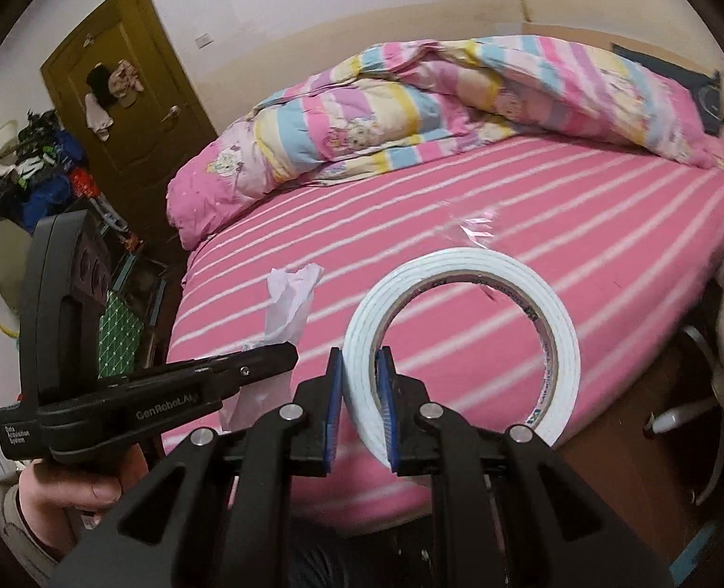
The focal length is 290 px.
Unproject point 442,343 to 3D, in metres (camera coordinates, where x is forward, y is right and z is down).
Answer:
(0.316, 0.091, 0.056)

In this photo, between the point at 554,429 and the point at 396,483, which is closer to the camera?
the point at 554,429

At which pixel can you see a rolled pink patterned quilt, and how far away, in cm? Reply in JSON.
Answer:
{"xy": [406, 112], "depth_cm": 58.4}

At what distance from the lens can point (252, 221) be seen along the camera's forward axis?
66.7cm

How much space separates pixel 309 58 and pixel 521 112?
4.368 ft

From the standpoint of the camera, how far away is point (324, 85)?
66.2cm

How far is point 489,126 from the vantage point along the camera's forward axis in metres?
0.595

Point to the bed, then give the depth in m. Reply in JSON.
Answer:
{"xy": [594, 229], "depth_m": 0.339}

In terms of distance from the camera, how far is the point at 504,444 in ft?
0.220

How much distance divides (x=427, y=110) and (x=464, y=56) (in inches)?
6.88

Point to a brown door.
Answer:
(123, 97)

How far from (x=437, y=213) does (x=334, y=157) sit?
32.1 centimetres

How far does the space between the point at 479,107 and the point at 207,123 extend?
149.0 centimetres

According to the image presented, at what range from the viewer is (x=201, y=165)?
2.189ft

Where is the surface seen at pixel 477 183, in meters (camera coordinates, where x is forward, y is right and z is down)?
(0.505, 0.225, -0.213)

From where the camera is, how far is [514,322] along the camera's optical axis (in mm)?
301

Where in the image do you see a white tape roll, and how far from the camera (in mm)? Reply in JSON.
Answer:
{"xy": [462, 347], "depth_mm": 306}

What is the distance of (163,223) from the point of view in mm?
1598

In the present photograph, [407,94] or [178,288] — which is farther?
[178,288]

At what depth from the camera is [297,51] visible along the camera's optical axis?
118.3cm

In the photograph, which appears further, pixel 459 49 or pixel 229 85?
pixel 229 85
